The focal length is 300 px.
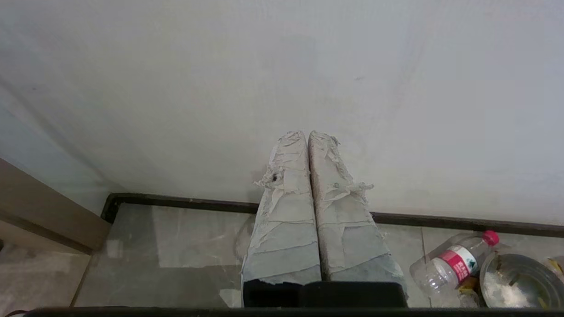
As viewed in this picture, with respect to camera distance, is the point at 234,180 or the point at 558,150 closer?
the point at 558,150

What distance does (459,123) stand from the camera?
41.7 cm

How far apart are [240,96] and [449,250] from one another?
590 mm

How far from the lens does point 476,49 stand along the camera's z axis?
312 millimetres

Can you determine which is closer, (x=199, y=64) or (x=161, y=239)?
(x=199, y=64)

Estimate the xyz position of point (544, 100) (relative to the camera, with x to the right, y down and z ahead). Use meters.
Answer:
(0.326, -0.072, 0.364)

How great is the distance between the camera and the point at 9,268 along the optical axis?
75.0 centimetres

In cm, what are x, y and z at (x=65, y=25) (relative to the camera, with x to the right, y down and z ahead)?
(-25.3, -15.6, 34.1)

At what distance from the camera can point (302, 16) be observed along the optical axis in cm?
30.1

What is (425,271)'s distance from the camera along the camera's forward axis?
67.4cm

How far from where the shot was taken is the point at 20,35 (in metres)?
0.363

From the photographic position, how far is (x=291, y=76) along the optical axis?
374mm

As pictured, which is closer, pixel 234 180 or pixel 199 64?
pixel 199 64

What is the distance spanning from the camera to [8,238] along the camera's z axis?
672 mm

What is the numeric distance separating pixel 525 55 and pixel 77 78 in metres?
0.564

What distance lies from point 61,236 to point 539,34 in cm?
88.1

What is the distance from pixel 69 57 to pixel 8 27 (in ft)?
0.214
